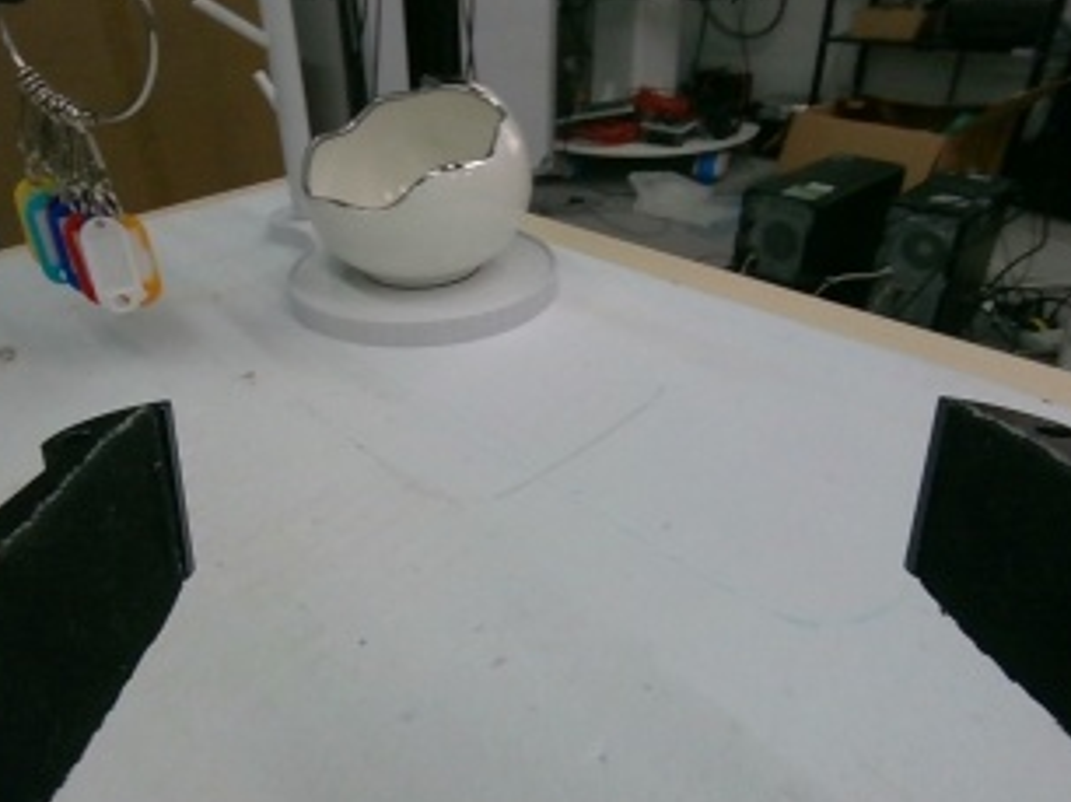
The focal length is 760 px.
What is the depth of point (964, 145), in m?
2.080
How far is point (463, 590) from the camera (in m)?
0.262
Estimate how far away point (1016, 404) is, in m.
0.338
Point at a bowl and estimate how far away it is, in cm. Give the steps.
Position in the image: (432, 176)
Edge pixels: (319, 239), (520, 138)
Apparent span = √((520 - 319)² + (239 - 138)²) = 225 px
Real span ≈ 12.5 cm
Depth = focal length × real span / apparent span = 760 × 12.5 / 225 = 42.2 cm
